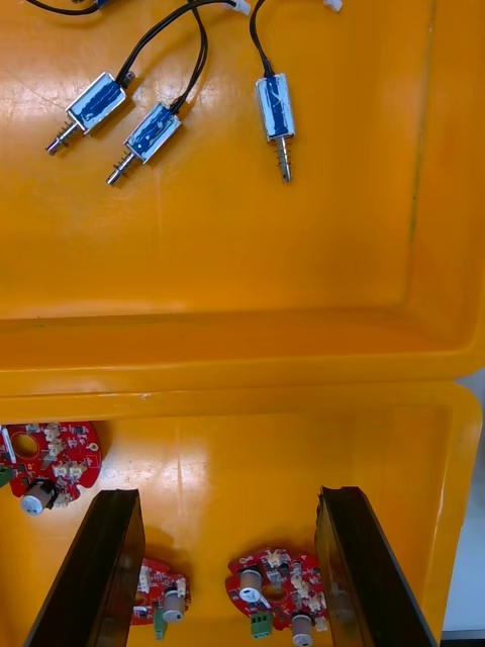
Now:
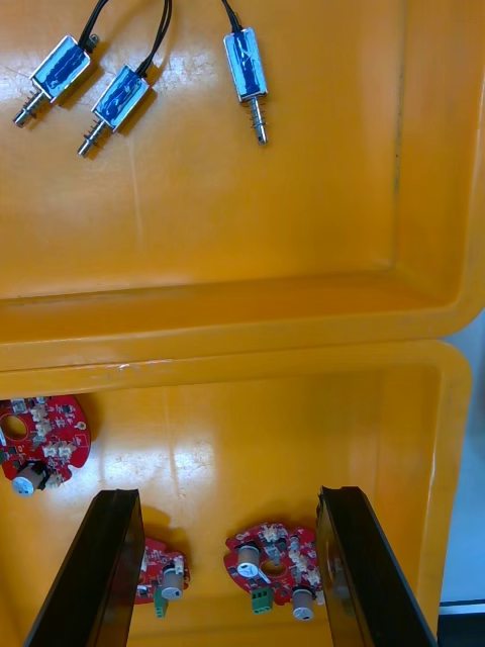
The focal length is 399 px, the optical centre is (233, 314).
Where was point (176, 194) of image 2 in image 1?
[199, 225]
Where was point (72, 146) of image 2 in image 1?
[101, 175]
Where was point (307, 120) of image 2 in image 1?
[330, 161]
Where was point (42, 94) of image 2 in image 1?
[76, 125]
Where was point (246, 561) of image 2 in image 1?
[248, 586]
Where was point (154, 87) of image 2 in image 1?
[184, 122]
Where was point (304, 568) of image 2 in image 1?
[305, 594]
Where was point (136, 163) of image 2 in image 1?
[163, 194]
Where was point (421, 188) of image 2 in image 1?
[438, 232]
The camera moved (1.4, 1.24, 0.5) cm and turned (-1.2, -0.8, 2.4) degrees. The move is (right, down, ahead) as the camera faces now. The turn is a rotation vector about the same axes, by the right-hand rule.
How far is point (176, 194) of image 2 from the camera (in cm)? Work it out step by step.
Match in image 1: (199, 225)
Lens distortion: small
With the camera's turn undone = (199, 225) rotated by (1.2, 0.8, -2.4) degrees = (201, 218)
Disparity in x = 201 - 176 = 25 px
Pixels from centre = 201 - 233 = -32 px
Depth = (focal length · move right - pixels from centre · move ahead) / disparity = (399 · 1.4 - (-32) · 0.5) / 25 = (558.6 - (-16)) / 25 = 574.6 / 25 = 23.0 cm
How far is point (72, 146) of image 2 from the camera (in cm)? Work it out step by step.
Match in image 1: (101, 175)
Lens distortion: small
With the camera's turn undone = (101, 175) rotated by (1.2, 0.8, -2.4) degrees = (100, 172)
Disparity in x = 100 - 72 = 28 px
Pixels from centre = 100 - 233 = -133 px
Depth = (focal length · move right - pixels from centre · move ahead) / disparity = (399 · 1.4 - (-133) · 0.5) / 28 = (558.6 - (-66.5)) / 28 = 625.1 / 28 = 22.3 cm
